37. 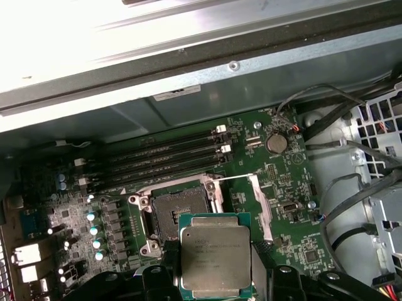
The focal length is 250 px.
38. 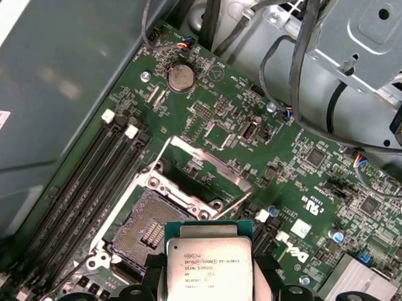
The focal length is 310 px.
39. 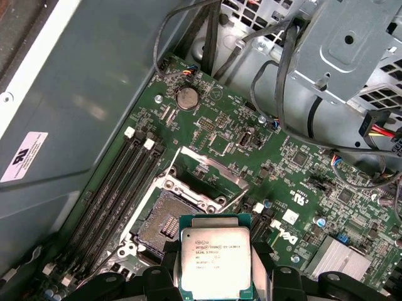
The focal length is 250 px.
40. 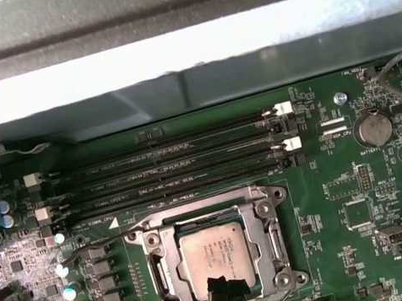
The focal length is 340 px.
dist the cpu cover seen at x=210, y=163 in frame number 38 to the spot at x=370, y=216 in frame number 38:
13.5cm.
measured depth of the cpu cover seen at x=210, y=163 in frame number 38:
24.1cm.
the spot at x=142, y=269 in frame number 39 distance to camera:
24.1cm.
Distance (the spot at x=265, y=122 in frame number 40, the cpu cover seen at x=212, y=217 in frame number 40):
6.6cm.
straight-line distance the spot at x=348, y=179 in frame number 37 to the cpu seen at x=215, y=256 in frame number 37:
19.9cm.
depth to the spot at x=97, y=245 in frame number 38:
23.9cm.
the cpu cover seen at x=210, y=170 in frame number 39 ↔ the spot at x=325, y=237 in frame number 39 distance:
13.1cm.
